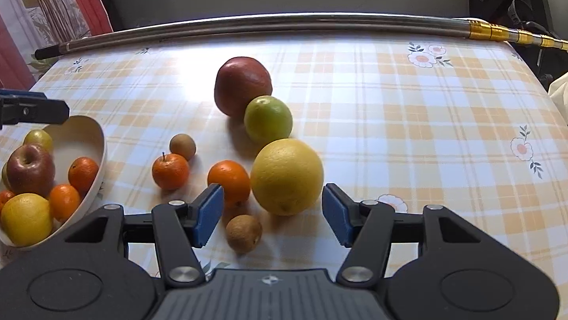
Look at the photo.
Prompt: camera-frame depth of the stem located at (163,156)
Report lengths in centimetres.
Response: ~25.7 cm

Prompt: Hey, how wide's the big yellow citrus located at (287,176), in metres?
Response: ~0.055 m

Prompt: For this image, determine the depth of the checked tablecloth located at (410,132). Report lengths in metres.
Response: ~0.267 m

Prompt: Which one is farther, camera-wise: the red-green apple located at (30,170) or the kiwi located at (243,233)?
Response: the red-green apple

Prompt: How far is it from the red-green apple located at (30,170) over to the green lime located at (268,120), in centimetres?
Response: ~26.1 cm

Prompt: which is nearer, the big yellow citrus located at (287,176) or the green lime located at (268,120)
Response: the big yellow citrus

